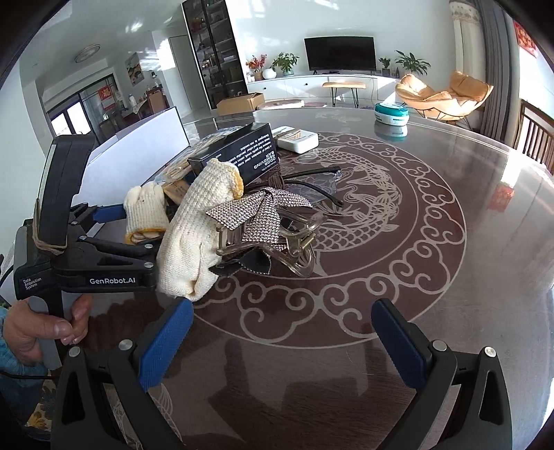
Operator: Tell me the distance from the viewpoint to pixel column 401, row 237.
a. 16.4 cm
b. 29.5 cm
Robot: a
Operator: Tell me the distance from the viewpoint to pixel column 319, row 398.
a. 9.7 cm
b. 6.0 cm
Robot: a
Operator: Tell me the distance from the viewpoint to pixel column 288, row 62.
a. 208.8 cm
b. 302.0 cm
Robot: a
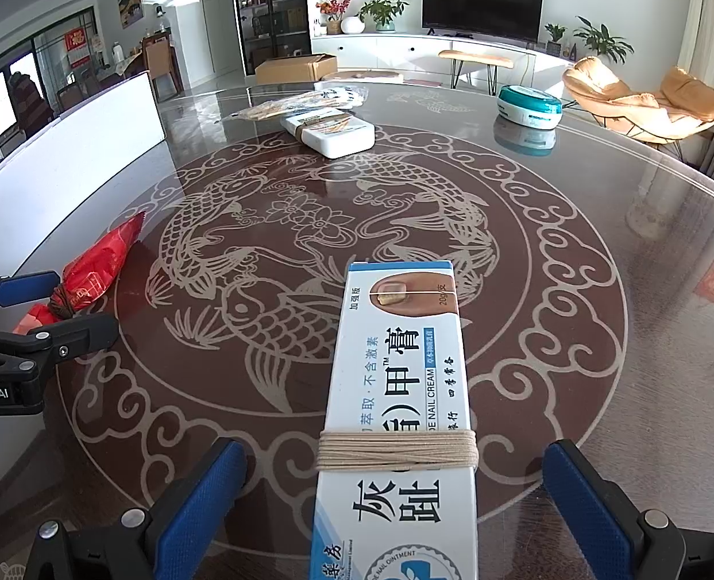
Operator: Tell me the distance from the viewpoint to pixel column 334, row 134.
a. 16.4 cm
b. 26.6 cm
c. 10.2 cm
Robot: b
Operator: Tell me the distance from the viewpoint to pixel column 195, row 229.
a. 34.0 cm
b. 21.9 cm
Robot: b
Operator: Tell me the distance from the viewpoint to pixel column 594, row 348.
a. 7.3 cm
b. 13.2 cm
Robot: b
